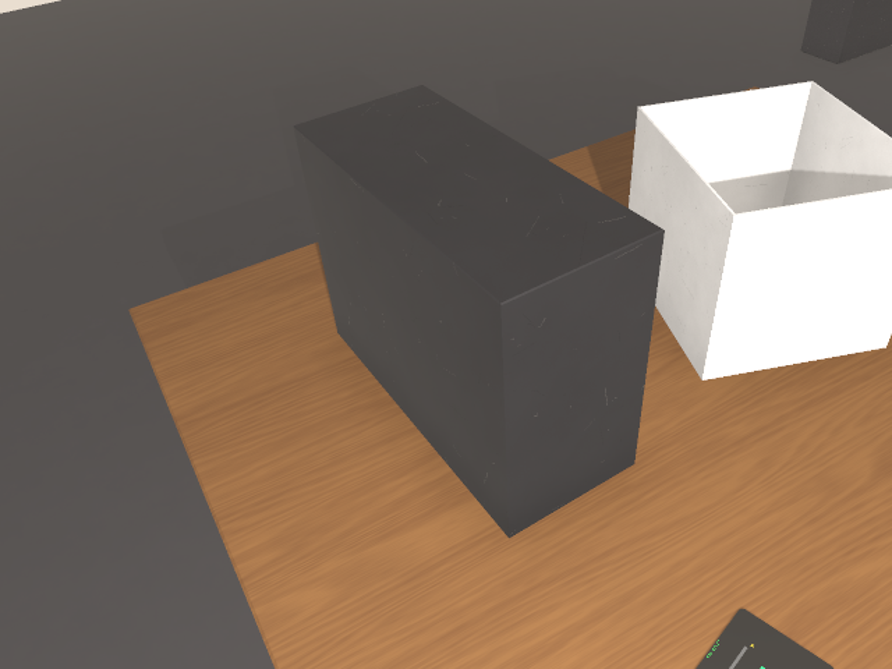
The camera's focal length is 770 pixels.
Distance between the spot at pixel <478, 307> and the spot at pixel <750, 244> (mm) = 219
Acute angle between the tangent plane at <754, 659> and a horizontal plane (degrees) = 0
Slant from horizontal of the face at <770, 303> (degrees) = 90
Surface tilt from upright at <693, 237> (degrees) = 0
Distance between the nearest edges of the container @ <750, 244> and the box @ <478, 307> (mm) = 95
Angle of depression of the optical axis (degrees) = 40
